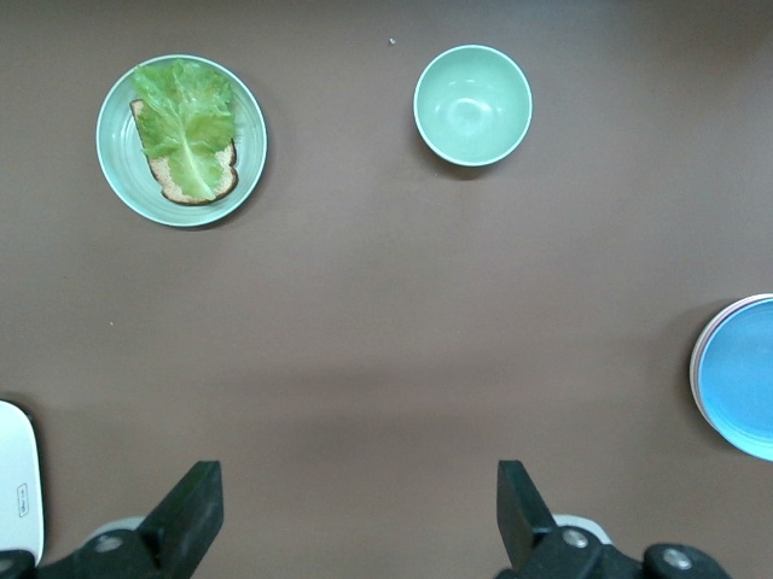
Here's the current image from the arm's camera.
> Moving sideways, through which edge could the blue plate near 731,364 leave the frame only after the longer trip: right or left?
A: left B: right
A
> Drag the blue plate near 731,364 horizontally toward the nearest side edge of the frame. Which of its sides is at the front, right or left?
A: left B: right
B
